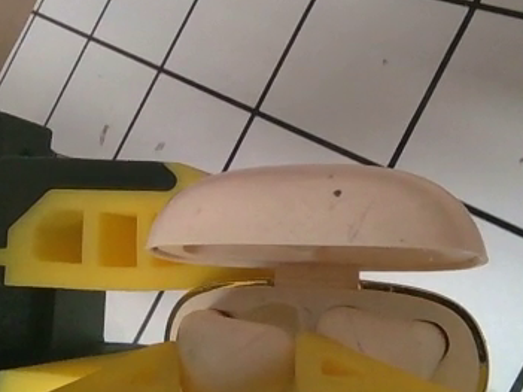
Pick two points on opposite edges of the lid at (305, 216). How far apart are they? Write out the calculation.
True size ≈ 4.7 cm
Edge pixels: (160, 213), (472, 220)
Size in pixels = √((472 − 160)² + (220 − 213)²) = 312 px
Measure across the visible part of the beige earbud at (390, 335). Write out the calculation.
True size ≈ 2.0 cm
Edge pixels: (328, 310), (442, 357)
Size in pixels = √((442 − 328)² + (357 − 310)²) = 123 px
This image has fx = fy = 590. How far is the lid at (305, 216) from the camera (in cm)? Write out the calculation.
Distance from the camera = focal length × true size / size in pixels = 590 × 4.7 / 312 = 8.9 cm
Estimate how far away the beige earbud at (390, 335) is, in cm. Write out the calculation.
Distance from the camera = focal length × true size / size in pixels = 590 × 2.0 / 123 = 9.6 cm
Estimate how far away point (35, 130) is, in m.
0.157
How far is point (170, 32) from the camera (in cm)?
44.7
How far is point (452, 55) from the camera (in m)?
0.311
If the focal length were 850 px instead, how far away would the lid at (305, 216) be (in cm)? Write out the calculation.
Distance from the camera = focal length × true size / size in pixels = 850 × 4.7 / 312 = 12.8 cm
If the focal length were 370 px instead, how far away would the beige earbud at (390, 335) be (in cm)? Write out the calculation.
Distance from the camera = focal length × true size / size in pixels = 370 × 2.0 / 123 = 6.0 cm
